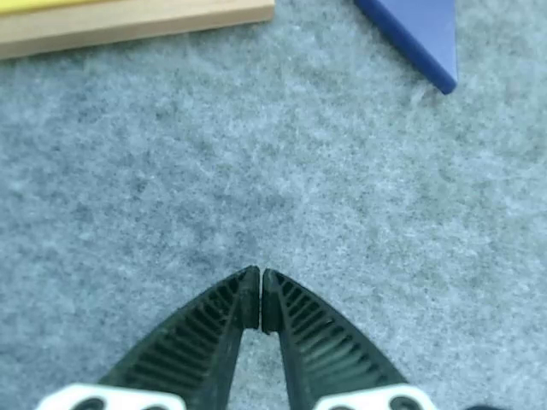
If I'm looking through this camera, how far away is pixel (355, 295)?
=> Its depth is about 13.6 cm.
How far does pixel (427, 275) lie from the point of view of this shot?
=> 14.1 cm, roughly.
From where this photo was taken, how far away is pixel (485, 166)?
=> Looks like 14.9 cm.
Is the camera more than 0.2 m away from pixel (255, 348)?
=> No.
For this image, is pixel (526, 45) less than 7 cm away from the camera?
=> No.
